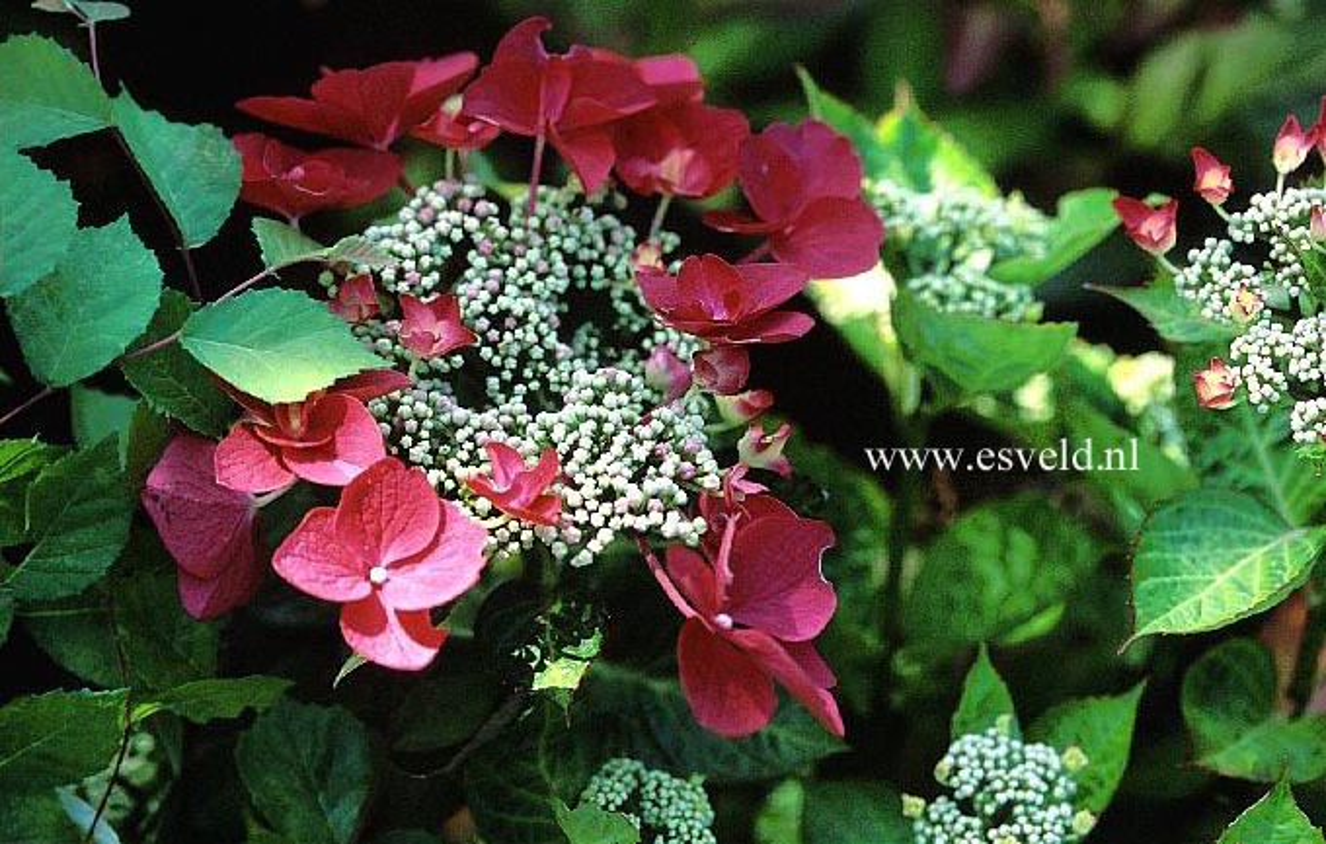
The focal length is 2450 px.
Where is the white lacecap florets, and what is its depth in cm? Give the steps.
Position in the image: (543, 365)
Endpoints: (422, 190), (667, 540)
Apparent span = √((667 - 422)² + (540 - 190)²) = 427 px
Actual span ≈ 8.1 cm
Distance from the camera = focal length · actual span / apparent span = 2450 · 8.1 / 427 = 46.5 cm
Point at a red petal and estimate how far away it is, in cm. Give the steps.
Position in the image: (722, 683)
Endpoints: (681, 628), (759, 729)
Apparent span = √((759 - 681)² + (729 - 628)²) = 128 px
Actual span ≈ 2.3 cm
Distance from the camera = focal length · actual span / apparent span = 2450 · 2.3 / 128 = 44.0 cm
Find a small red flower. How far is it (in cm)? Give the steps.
Position in the image: (369, 100)
Endpoints: (240, 110), (468, 76)
Apparent span = √((468 - 240)² + (110 - 76)²) = 231 px
Actual span ≈ 4.7 cm
Distance from the camera = focal length · actual span / apparent span = 2450 · 4.7 / 231 = 49.8 cm
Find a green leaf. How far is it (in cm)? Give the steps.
Position in the image: (275, 344)
Endpoints: (184, 332), (381, 359)
Apparent span = √((381 - 184)² + (359 - 332)²) = 199 px
Actual span ≈ 3.5 cm
Distance from the camera = focal length · actual span / apparent span = 2450 · 3.5 / 199 = 43.1 cm
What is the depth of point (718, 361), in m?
0.454
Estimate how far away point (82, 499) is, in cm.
45.0
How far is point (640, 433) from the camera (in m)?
0.439
